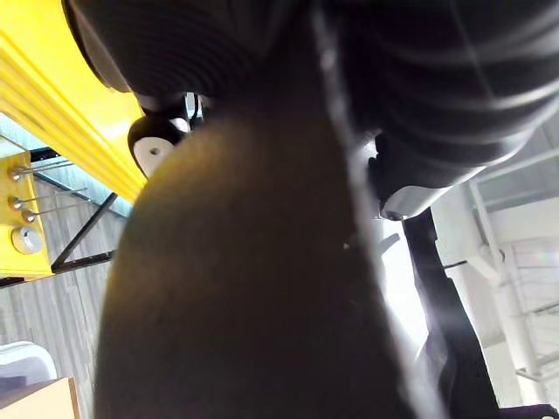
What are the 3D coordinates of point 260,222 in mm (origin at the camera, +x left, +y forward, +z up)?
(6, 63, -1)

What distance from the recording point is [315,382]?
0.174ft

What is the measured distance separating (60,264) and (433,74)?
1174mm

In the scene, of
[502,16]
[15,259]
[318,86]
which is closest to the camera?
[502,16]

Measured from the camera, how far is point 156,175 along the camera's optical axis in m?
0.075

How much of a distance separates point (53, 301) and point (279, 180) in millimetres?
1496

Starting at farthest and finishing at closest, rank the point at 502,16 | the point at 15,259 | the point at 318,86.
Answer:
1. the point at 15,259
2. the point at 318,86
3. the point at 502,16

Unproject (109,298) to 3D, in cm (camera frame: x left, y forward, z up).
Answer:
(4.9, 7.3, -2.2)

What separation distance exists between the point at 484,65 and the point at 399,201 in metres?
0.033

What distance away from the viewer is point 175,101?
0.264 feet

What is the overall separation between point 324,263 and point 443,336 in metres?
0.141

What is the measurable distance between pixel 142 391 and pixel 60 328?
1473 mm

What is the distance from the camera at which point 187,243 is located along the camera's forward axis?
0.067 metres

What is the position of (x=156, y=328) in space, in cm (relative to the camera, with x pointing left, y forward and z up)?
(3.1, 6.3, -2.7)

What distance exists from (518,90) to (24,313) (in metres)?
1.409

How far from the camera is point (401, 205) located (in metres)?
0.070

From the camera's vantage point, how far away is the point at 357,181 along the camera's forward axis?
2.40 inches

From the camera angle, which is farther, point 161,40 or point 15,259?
point 15,259

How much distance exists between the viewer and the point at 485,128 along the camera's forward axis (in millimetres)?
51

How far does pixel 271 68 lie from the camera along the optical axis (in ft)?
0.205

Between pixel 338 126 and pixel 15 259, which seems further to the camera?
pixel 15 259

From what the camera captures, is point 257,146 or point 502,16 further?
point 257,146

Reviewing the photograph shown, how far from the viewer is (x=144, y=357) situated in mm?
63
